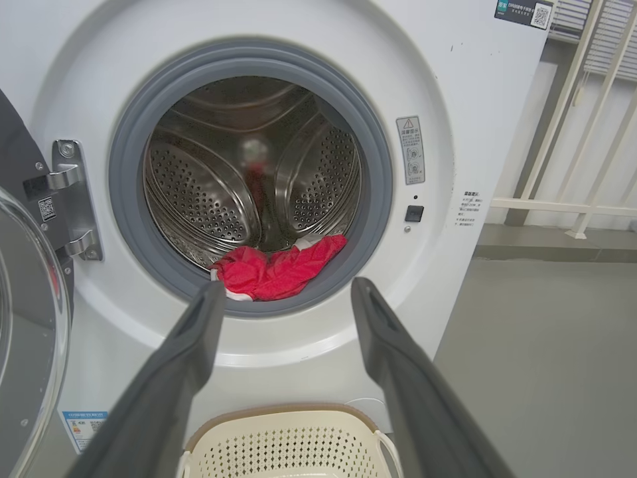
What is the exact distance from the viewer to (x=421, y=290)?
1.565ft

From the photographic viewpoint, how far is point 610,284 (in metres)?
1.410

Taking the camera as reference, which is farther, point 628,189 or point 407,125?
point 628,189

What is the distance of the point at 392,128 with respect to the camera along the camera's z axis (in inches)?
15.42

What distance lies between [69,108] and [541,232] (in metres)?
1.989

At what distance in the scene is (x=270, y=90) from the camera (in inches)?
26.02

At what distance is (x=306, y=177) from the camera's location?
76.1 centimetres

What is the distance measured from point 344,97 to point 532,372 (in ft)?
2.972

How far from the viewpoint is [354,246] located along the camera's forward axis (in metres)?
0.454

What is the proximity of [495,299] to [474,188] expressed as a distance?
3.066 feet

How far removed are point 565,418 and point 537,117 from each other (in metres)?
1.316

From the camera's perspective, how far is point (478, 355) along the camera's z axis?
35.92 inches

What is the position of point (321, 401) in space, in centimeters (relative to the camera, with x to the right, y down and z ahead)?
(0.5, 27.8, 54.0)

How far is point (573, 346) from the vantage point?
993 millimetres

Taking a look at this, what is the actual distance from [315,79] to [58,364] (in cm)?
35.4

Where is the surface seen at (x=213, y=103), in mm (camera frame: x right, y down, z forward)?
(-215, -279, 664)

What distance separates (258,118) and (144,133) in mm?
381

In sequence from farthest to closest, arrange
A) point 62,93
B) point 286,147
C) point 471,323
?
point 471,323, point 286,147, point 62,93

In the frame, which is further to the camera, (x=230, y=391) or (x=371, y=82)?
(x=230, y=391)

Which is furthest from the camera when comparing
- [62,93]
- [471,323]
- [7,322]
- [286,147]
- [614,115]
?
[614,115]

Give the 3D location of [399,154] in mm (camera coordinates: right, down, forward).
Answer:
(98, -103, 407)

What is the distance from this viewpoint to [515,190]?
1671mm

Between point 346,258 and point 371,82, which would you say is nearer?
point 371,82
